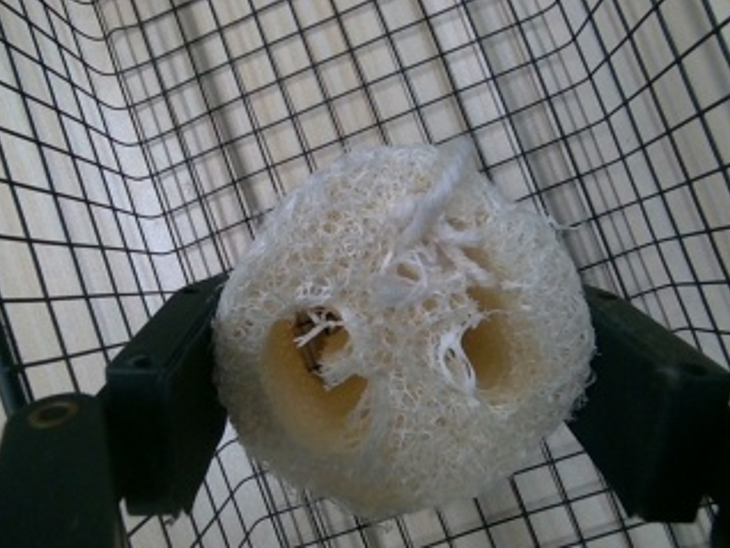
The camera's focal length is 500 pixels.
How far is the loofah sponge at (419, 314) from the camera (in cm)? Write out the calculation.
True size: about 5.6 cm
Edges: (273, 470), (520, 208)
Apparent size = sqrt((520 - 273)^2 + (470 - 208)^2) = 360 px
Depth = focal length * true size / apparent size = 500 * 5.6 / 360 = 7.8 cm
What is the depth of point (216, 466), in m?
0.167
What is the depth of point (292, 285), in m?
0.073
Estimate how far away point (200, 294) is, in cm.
9.0
